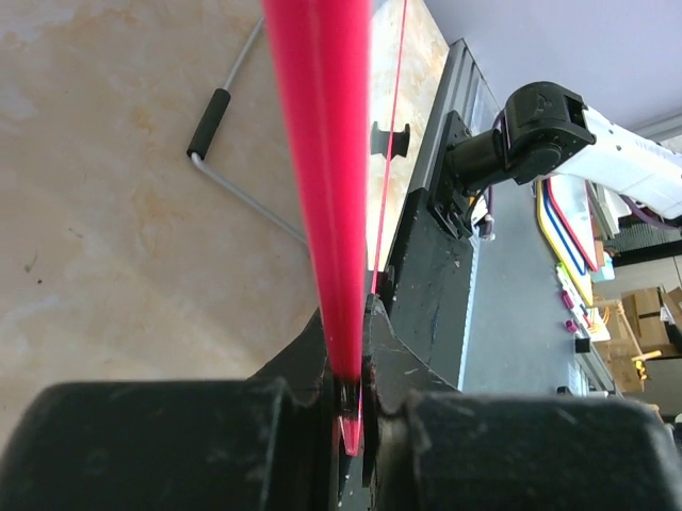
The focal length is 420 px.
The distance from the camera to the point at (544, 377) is 23.9 in.
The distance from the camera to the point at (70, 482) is 1.2 in.
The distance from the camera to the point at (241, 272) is 9.7 in.
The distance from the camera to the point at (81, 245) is 7.2 in.
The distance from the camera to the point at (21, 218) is 6.7 in.
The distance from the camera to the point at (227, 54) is 11.0 in.
